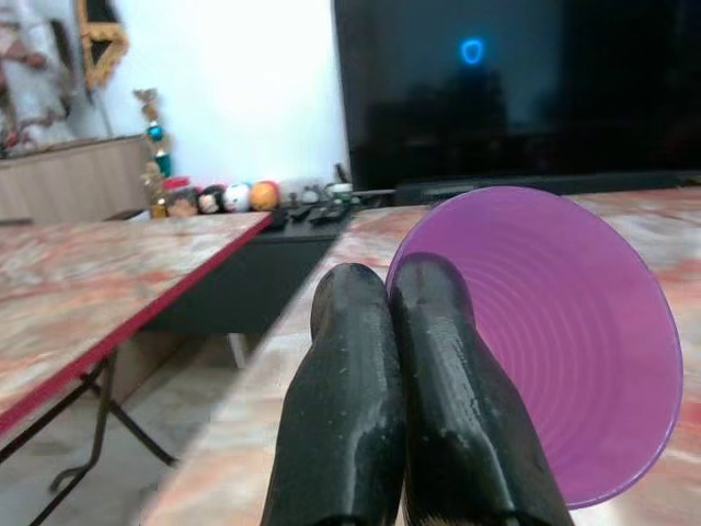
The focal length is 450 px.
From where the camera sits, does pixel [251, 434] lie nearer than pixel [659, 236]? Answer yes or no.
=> Yes.
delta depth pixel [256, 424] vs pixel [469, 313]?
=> About 26.5 cm.
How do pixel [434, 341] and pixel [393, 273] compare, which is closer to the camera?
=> Pixel [434, 341].
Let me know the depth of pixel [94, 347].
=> About 50.8 cm.
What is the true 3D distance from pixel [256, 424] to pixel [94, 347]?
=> About 27.3 cm.
